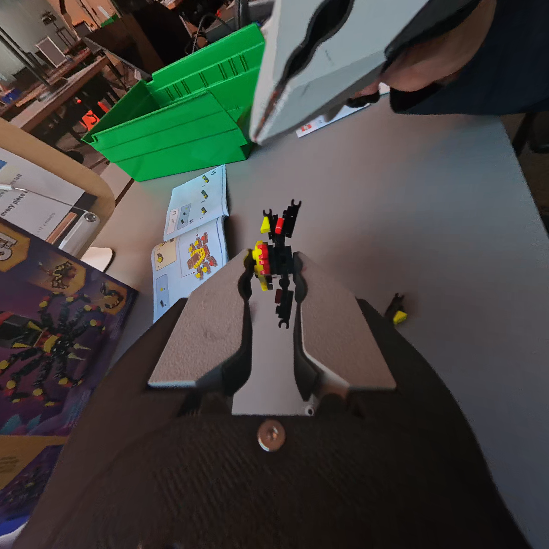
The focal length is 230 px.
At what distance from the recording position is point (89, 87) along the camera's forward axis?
1544 millimetres

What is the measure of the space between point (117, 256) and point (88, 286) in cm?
13.6

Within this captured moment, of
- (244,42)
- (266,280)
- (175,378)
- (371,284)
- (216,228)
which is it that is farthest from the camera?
(244,42)

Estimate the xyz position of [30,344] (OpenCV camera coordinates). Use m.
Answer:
(-0.202, 0.057, 0.190)

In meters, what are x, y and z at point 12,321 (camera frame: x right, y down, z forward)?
(-0.207, 0.037, 0.182)

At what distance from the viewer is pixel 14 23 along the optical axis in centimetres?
380.7

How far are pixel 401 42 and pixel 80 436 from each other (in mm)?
171

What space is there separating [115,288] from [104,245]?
175 millimetres

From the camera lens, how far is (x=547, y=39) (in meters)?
0.173

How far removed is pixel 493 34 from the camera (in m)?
0.179

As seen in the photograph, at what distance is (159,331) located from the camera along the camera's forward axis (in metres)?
0.079

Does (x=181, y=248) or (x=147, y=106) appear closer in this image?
(x=181, y=248)

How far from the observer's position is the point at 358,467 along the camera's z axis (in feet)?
0.148

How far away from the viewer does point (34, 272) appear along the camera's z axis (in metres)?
0.198

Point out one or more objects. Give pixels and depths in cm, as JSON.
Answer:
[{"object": "grey table", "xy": [401, 208], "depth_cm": 21.7}, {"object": "purple lego box", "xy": [53, 326], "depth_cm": 20.6}, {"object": "open instruction booklet", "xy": [193, 237], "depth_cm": 27.5}]

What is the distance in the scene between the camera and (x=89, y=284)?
0.237 m

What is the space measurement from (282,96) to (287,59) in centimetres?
1.7

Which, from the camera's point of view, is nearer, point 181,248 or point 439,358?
point 439,358
